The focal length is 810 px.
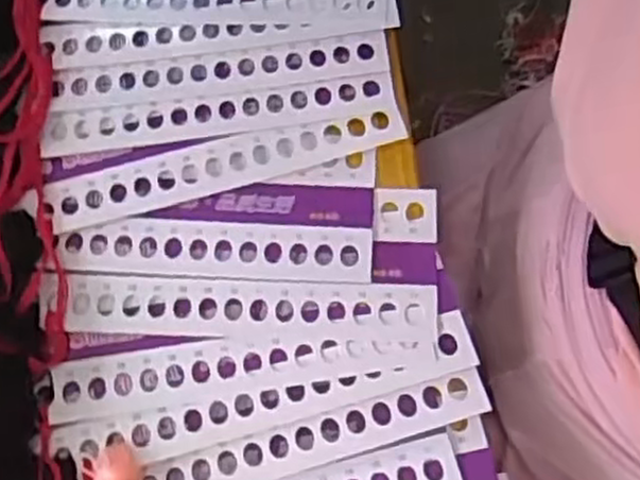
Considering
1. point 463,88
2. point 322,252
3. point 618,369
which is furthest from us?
point 463,88

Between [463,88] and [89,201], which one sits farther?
[463,88]

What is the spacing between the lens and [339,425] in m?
0.402

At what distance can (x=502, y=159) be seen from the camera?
531mm

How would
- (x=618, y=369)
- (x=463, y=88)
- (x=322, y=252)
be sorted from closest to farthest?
(x=618, y=369), (x=322, y=252), (x=463, y=88)

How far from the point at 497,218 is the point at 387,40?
0.431 ft

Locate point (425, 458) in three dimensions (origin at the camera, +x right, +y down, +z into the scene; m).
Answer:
(0.052, 0.109, 0.399)

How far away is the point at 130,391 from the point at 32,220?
0.355 feet

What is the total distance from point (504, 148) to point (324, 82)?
0.148m

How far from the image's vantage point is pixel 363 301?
0.420m

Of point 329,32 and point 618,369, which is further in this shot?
point 329,32

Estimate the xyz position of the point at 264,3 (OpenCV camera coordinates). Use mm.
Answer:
(-32, -136, 469)

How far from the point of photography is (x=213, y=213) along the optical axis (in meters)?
0.438

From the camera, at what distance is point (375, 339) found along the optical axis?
412 mm

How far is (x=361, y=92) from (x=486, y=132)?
145 millimetres

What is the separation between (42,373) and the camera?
0.412m

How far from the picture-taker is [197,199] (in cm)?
43.9

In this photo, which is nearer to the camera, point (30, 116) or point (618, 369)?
point (618, 369)

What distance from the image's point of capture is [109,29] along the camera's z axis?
1.535 ft

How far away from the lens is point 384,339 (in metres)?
0.412

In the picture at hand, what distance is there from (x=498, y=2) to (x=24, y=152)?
987mm

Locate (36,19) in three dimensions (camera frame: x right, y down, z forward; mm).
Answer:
(-162, -126, 465)

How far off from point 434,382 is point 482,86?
0.881 m
